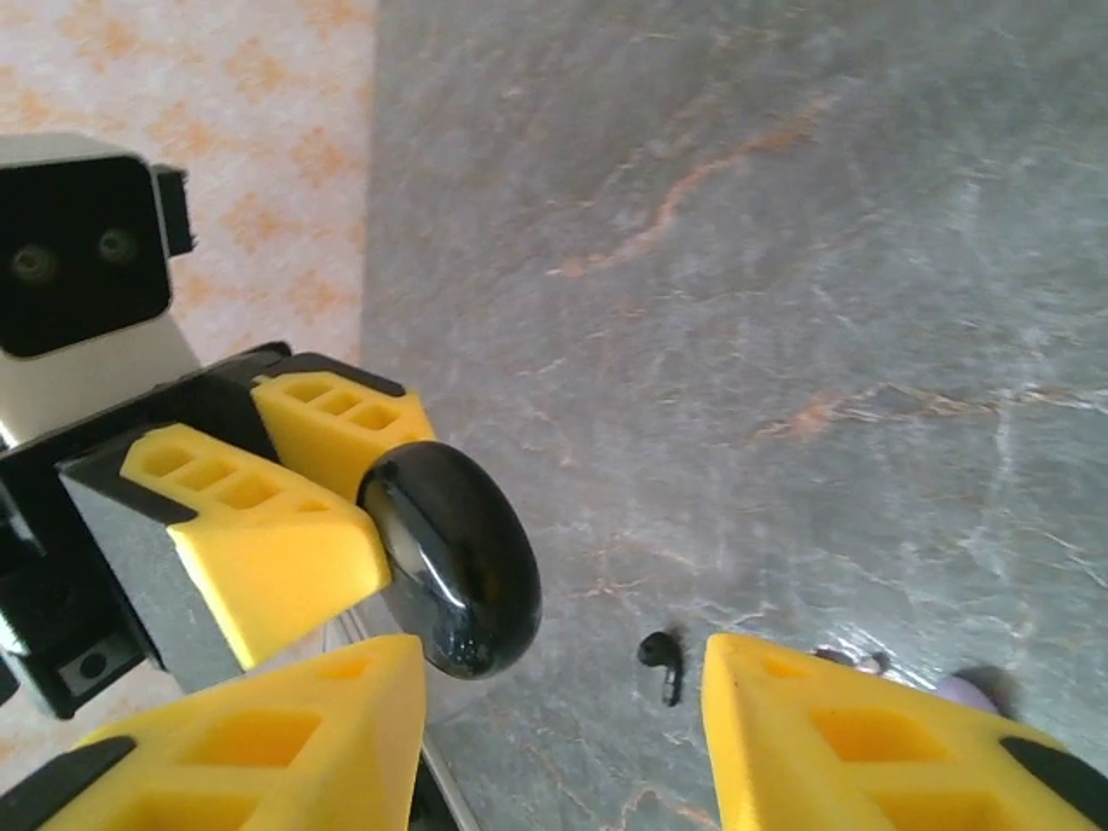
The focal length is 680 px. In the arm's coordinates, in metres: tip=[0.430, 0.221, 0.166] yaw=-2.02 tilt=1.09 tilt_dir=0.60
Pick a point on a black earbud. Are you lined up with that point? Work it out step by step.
Black earbud: pixel (660, 650)
Where the gripper would land, going straight down: (1059, 553)
Gap right in the picture ~ -0.145 m
Gap up in the picture ~ -0.065 m
Picture right, in the arm's axes = (cos(yaw), sin(yaw)) = (cos(-2.02), sin(-2.02)) = (-0.434, -0.901)
Picture up, in the arm's axes = (-sin(yaw), cos(yaw)) = (0.901, -0.434)
Move = gap right * picture right + gap up * picture up = -0.145 * (-0.434, -0.901) + (-0.065) * (0.901, -0.434) = (0.004, 0.159) m
Goal = tip + move = (0.430, 0.221) + (0.004, 0.159) = (0.434, 0.380) m
Distance to move = sqrt(0.004**2 + 0.159**2) = 0.159 m
Lined up (within 0.02 m)? 0.159 >= 0.02, so no
